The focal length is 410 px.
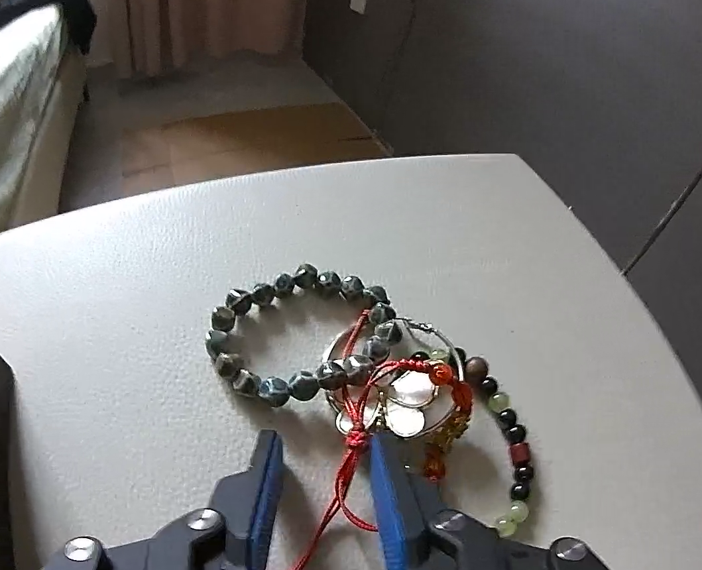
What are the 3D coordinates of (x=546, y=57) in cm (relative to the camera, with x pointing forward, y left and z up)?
(54.3, -32.3, 38.4)

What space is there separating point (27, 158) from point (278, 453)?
2.140ft

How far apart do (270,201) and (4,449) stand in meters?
0.16

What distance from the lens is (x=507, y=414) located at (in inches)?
5.34

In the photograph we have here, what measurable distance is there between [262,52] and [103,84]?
60.4 centimetres

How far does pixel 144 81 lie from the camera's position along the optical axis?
1206mm

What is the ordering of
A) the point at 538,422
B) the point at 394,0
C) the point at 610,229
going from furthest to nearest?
the point at 394,0
the point at 610,229
the point at 538,422

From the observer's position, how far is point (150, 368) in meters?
0.13

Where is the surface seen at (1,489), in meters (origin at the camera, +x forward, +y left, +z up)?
(0.083, 0.114, -0.063)

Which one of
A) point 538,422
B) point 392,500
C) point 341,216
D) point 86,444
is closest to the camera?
point 392,500

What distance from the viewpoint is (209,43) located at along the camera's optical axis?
119.4 cm

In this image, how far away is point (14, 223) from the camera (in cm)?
39.9

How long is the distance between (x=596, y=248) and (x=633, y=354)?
73 millimetres

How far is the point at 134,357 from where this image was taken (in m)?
0.13

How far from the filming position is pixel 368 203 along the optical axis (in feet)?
0.66

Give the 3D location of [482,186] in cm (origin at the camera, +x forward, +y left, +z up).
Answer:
(23.0, -7.8, 6.0)

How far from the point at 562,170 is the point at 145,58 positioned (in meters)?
1.28

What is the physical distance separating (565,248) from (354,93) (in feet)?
3.63

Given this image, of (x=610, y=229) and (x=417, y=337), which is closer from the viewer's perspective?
(x=417, y=337)

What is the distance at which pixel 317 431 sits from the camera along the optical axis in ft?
0.41

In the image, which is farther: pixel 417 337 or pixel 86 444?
pixel 417 337

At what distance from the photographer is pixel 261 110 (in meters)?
1.13

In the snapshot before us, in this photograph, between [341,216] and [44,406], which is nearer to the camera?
[44,406]
